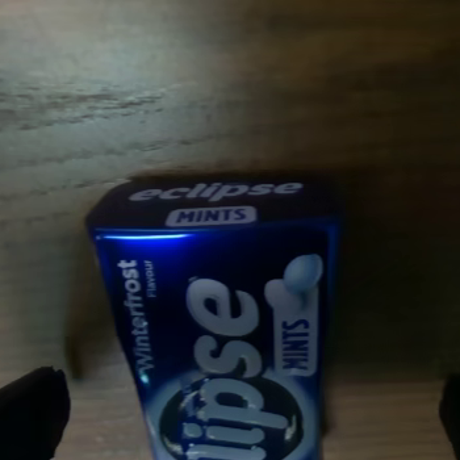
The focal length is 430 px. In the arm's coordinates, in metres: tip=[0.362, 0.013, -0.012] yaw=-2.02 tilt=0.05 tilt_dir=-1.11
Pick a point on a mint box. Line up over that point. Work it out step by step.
Mint box: pixel (214, 329)
Spot straight below the gripper: (260, 372)
Offset right in the image ≈ -0.009 m
Offset up in the image ≈ 0.027 m
Image right, in the arm's axes = (cos(yaw), sin(yaw)) = (cos(-2.02), sin(-2.02)) = (-0.434, -0.901)
Image up, in the arm's axes = (-sin(yaw), cos(yaw)) = (0.901, -0.434)
Move = offset right × image right + offset up × image up = -0.009 × (-0.434, -0.901) + 0.027 × (0.901, -0.434) = (0.028, -0.004) m
New position = tip + move = (0.362, 0.013) + (0.028, -0.004) = (0.390, 0.009) m
Length of the move = √(0.028² + (-0.004)²) = 0.028 m
Lined up already (within 0.02 m)? 0.028 ≥ 0.02, so no
